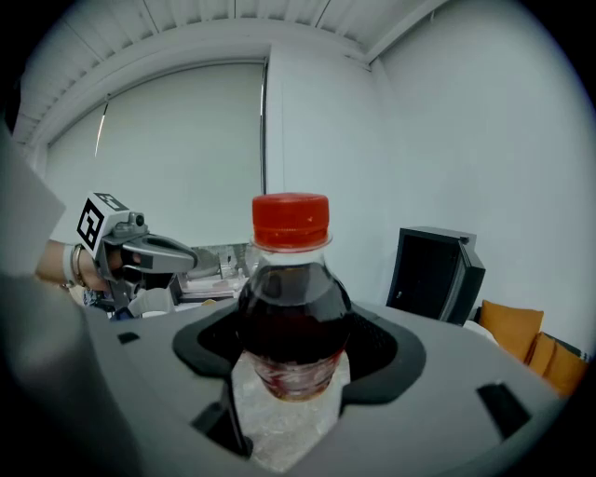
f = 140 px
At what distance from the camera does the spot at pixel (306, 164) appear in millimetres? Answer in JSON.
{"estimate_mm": 869}
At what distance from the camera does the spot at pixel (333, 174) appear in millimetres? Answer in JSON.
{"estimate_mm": 925}
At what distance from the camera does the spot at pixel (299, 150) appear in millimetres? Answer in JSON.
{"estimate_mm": 843}
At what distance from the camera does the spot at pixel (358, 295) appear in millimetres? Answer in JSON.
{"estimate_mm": 1136}
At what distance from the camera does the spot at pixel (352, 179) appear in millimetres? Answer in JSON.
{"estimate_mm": 966}
